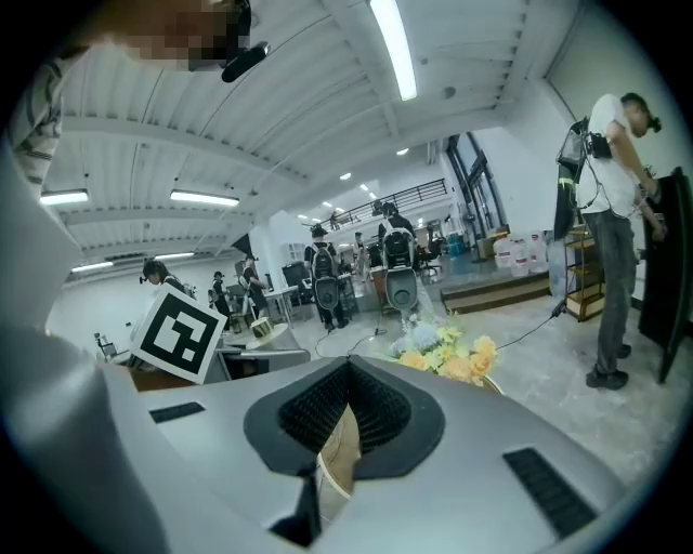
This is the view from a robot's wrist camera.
Operator: What distance separates the flowers at (446, 356) from the camera? Use m.
Robot: Approximately 0.27 m
Operator: What distance separates pixel (237, 177) from the camera? Use m.
Robot: Approximately 2.16 m
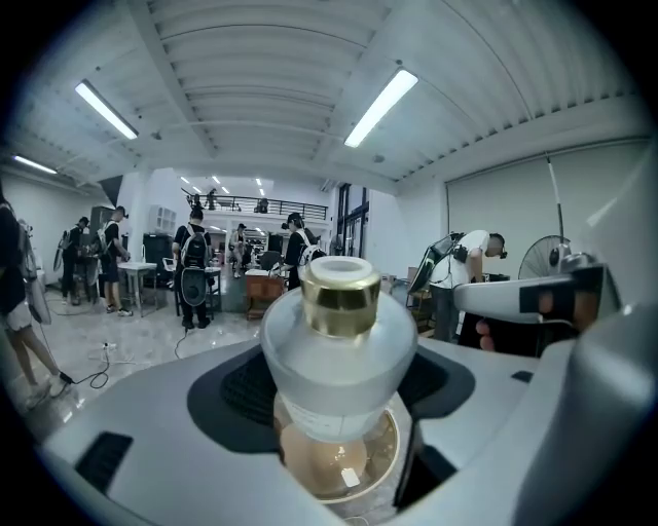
Operator: What distance separates pixel (340, 170) from the camera? Use m.
Robot: Approximately 2.70 m
Operator: What distance separates pixel (334, 177) from the camera? Use m.
Robot: Approximately 2.74 m
